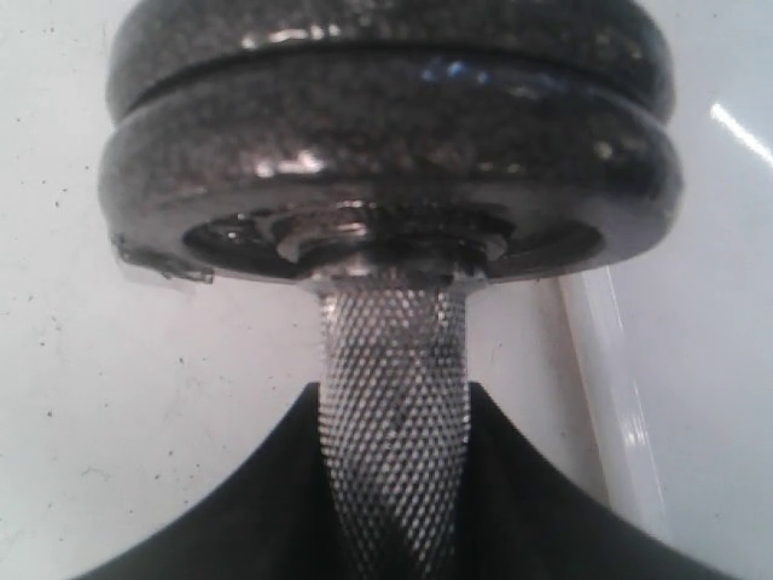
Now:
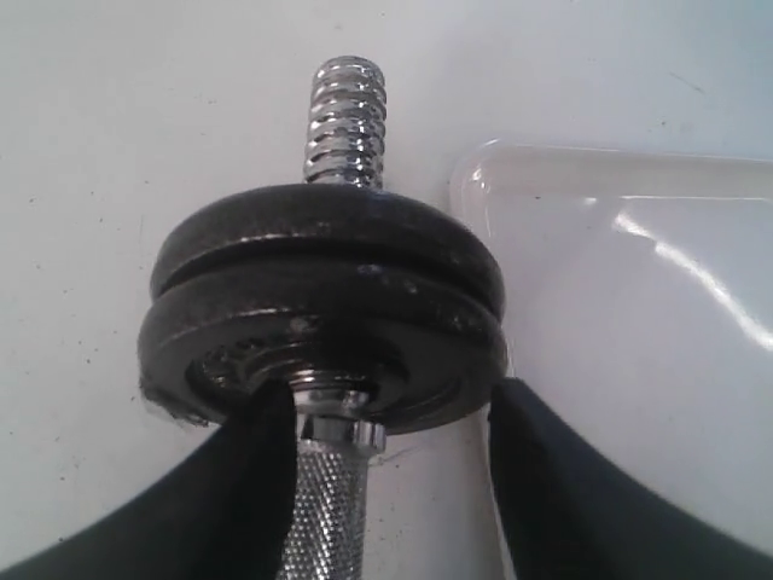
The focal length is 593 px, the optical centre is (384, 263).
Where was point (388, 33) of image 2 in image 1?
out of view
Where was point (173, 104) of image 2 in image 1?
out of view
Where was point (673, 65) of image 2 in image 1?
out of view
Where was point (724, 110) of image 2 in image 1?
out of view
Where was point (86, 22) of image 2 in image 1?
out of view
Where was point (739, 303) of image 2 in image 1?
out of view
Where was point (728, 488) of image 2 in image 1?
out of view
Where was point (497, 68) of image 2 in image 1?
out of view
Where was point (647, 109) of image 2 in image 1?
out of view
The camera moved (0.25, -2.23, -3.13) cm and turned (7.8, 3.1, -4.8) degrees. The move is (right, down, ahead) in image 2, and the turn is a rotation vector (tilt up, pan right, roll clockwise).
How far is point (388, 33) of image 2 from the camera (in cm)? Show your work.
Same point in image 1: out of view, so can't triangulate
Depth by eye ≈ 27.5 cm
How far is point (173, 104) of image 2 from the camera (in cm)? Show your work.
Same point in image 1: out of view, so can't triangulate
Depth by eye ≈ 23.4 cm
